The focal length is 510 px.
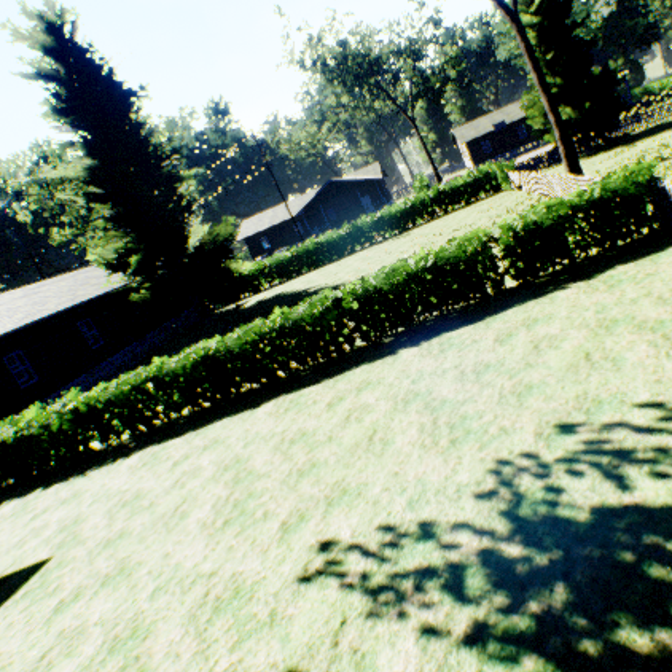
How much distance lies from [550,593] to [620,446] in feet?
7.15

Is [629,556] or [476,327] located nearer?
[629,556]

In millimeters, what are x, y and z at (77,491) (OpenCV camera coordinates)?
(-6431, 3840, 14245)

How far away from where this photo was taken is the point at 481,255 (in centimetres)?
1279

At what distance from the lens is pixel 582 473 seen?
5.88 meters

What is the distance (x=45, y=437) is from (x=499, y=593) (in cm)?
1482

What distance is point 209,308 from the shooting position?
4237 centimetres

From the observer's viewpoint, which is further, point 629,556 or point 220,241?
point 220,241

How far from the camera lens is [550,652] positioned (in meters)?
4.26

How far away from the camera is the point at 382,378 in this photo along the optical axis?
11.7 m

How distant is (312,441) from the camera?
10303 mm

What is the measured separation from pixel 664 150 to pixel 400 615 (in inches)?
1022

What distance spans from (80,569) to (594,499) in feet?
28.9

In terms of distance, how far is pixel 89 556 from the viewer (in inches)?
403

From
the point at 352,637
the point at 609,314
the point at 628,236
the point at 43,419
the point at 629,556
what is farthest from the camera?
the point at 43,419

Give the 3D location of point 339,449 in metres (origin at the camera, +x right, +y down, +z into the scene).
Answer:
(0.12, 2.01, 9.44)

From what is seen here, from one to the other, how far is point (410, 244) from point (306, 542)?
24.6 m

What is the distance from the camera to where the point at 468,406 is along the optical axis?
863cm

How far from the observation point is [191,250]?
118ft

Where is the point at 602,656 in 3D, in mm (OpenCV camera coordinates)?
(2117, 2515, 4003)

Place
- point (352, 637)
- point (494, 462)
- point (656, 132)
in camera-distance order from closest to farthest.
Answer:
point (352, 637)
point (494, 462)
point (656, 132)

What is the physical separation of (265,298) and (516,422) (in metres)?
29.2
